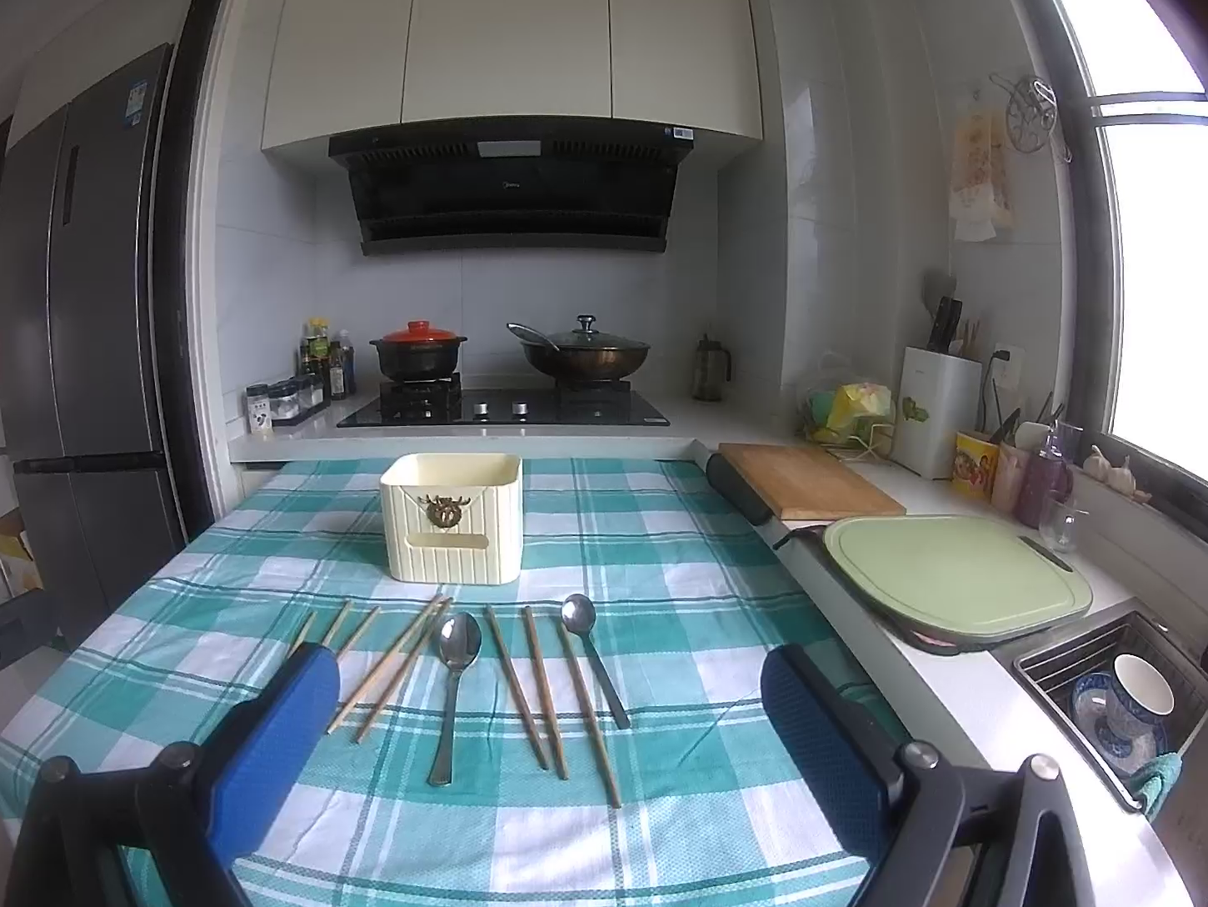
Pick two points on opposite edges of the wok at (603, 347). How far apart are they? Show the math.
Physical size ≈ 29.6 cm
Endpoints: (526, 357), (646, 343)
Size in the image = sqrt((646 - 526)^2 + (357 - 343)^2) = 121 px
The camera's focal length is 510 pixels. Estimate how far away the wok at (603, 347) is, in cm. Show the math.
Depth = focal length * physical size / size in the image = 510 * 29.6 / 121 = 124.8 cm
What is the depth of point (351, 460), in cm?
101.6
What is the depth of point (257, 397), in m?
1.034
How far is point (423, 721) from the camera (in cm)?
39.3
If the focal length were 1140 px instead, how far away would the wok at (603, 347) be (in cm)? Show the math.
Depth = focal length * physical size / size in the image = 1140 * 29.6 / 121 = 278.9 cm
